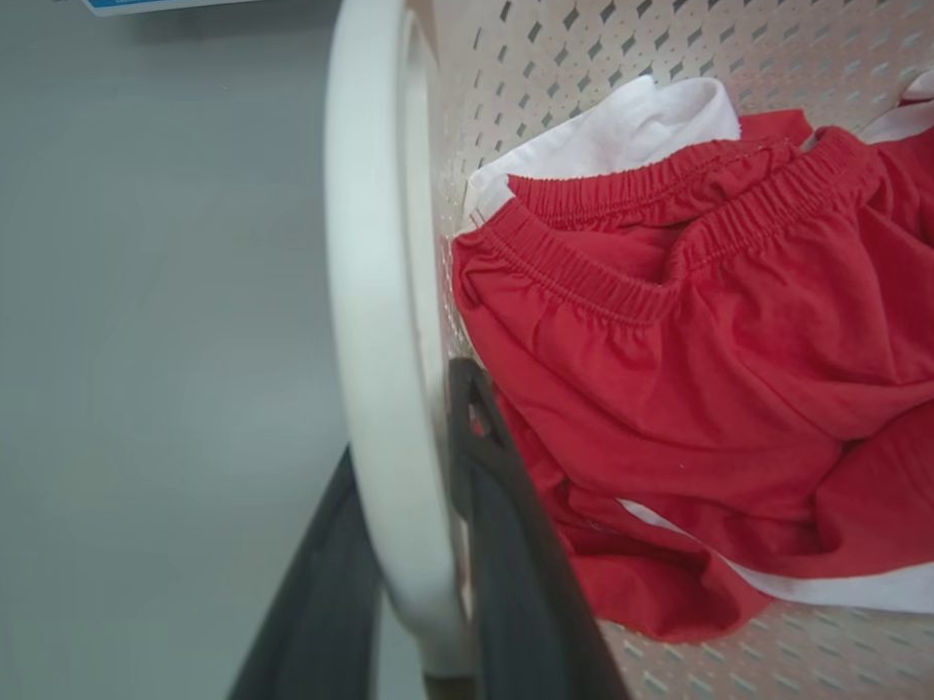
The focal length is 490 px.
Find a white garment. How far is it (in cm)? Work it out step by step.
Pixel: (650, 119)
Endpoints: (469, 182), (727, 95)
Size in pixels = √((727 − 469)² + (182 − 95)²) = 272 px
Physical size ≈ 10.3 cm
Depth = focal length × physical size / size in pixels = 490 × 10.3 / 272 = 18.6 cm
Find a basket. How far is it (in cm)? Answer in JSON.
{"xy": [536, 64], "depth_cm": 16.6}
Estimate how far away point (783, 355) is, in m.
0.162
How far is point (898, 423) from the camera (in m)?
0.163
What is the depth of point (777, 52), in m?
0.177
